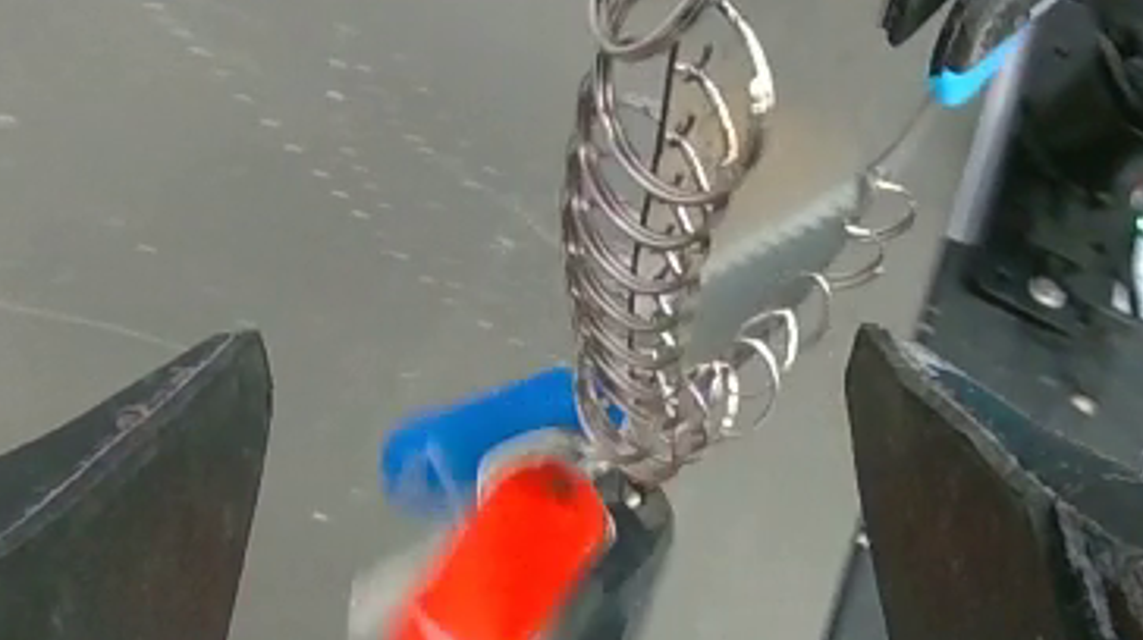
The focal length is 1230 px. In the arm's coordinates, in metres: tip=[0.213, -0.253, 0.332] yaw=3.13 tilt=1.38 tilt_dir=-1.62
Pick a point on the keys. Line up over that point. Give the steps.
Keys: at (503, 591)
Spot straight below the gripper: (461, 521)
Offset right in the image: about 0.007 m
Offset up in the image: about -0.012 m
Image right, in the arm's axes = (cos(yaw), sin(yaw)) = (cos(3.13), sin(3.13)) = (-1.000, 0.012)
Image up, in the arm's axes = (-sin(yaw), cos(yaw)) = (-0.012, -1.000)
Move = offset right * image right + offset up * image up = 0.007 * (-1.000, 0.012) + (-0.012) * (-0.012, -1.000) = (-0.007, 0.012) m
Goal = tip + move = (0.213, -0.253) + (-0.007, 0.012) = (0.206, -0.241) m
Length of the move = sqrt((-0.007)^2 + 0.012^2) = 0.014 m
Lined up to begin with (within 0.02 m)? 0.014 < 0.02, so yes
